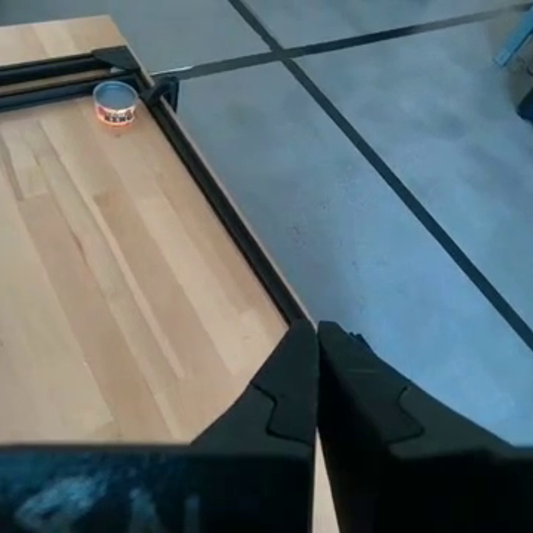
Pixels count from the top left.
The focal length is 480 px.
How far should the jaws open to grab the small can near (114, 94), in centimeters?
~5.9 centimeters
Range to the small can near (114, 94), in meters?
~0.736 meters
